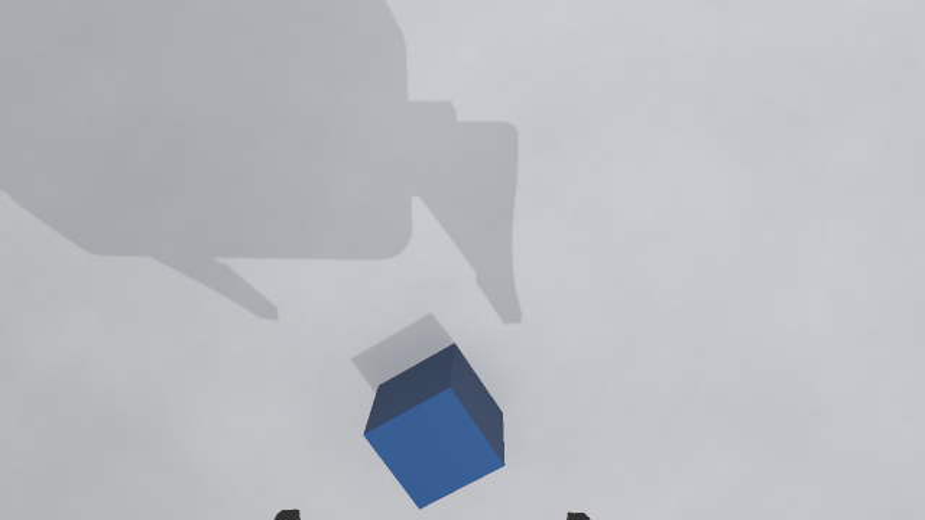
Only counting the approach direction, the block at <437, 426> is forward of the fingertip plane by 3.9 cm.
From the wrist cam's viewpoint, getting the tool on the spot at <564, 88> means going up.
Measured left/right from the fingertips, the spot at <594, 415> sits 5.1 cm right.
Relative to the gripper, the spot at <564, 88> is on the right.
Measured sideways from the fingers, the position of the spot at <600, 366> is 5.2 cm right.
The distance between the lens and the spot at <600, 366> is 23.6 cm.
